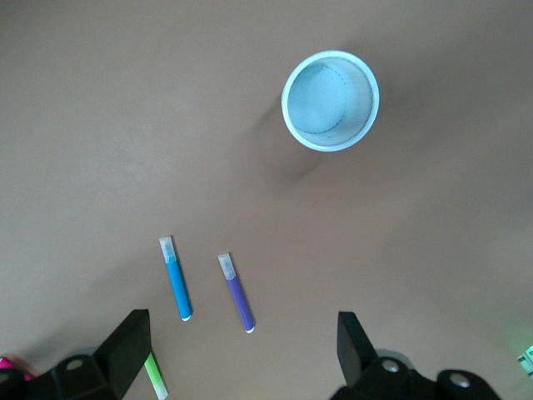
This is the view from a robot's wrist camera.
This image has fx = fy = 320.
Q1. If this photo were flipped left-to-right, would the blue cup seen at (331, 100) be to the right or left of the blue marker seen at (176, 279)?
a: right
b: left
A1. b: left

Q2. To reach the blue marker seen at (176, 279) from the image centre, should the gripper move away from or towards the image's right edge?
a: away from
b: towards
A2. a: away from

